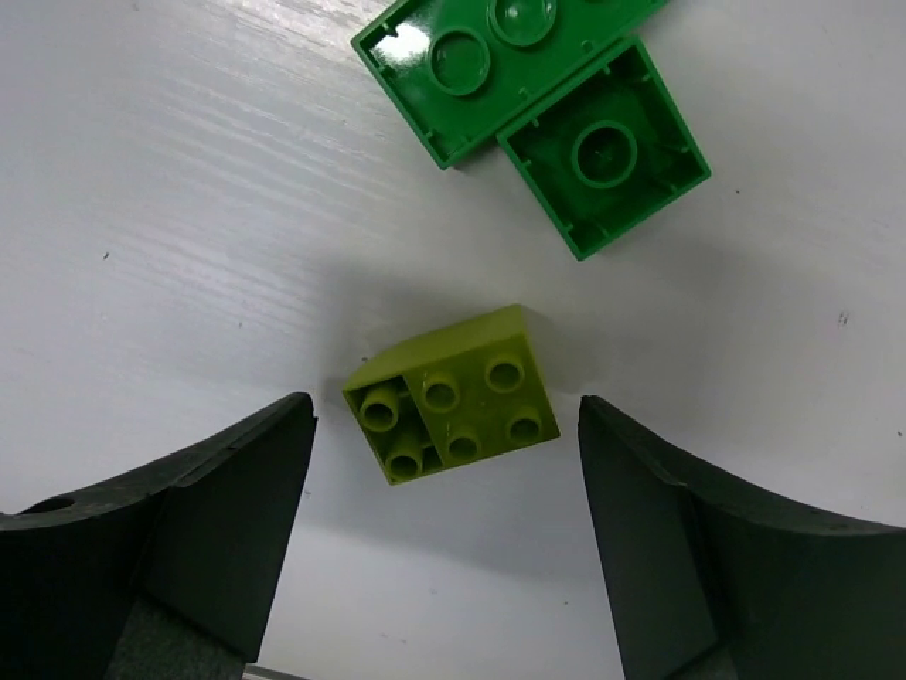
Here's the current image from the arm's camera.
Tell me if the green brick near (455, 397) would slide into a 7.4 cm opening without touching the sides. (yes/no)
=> yes
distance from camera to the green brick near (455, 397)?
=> 0.129 m
